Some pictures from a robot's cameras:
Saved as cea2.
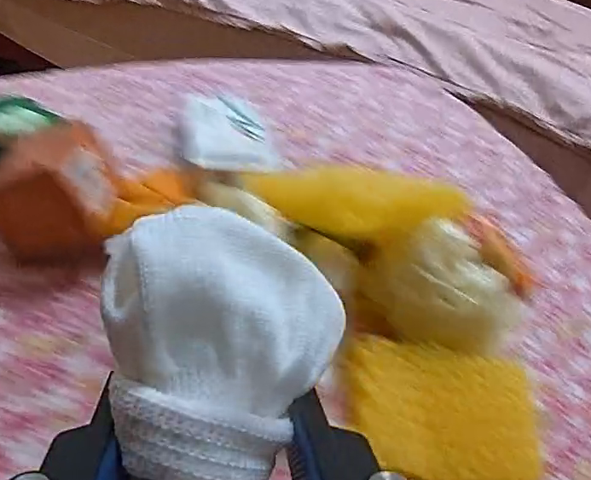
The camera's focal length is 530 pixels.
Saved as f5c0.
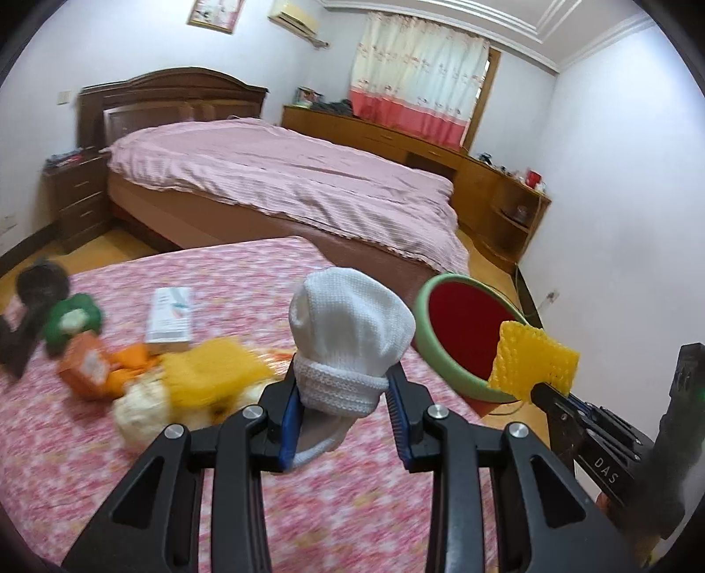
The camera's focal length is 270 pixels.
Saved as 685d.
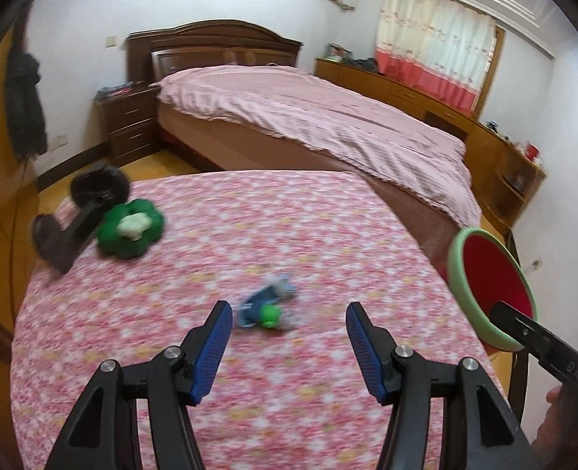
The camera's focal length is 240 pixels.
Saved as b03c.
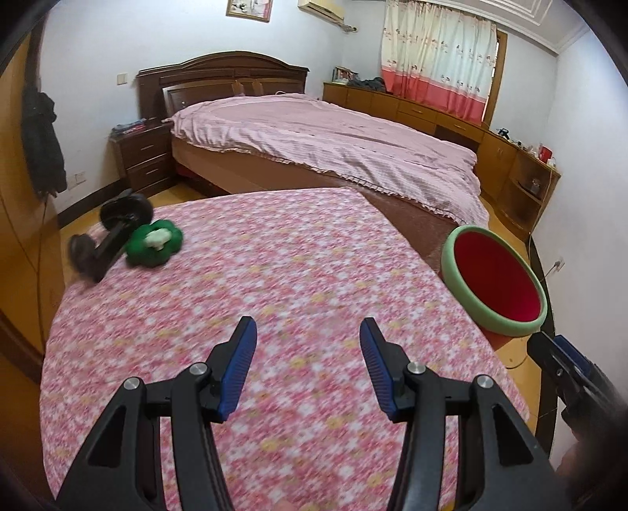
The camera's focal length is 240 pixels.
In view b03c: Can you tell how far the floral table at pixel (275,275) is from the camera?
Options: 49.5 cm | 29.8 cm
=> 29.8 cm
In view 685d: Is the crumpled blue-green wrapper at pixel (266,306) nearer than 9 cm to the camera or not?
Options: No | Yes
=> No
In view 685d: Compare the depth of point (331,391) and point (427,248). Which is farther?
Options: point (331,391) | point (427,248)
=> point (427,248)
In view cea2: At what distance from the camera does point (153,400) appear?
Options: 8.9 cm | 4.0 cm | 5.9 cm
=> 8.9 cm
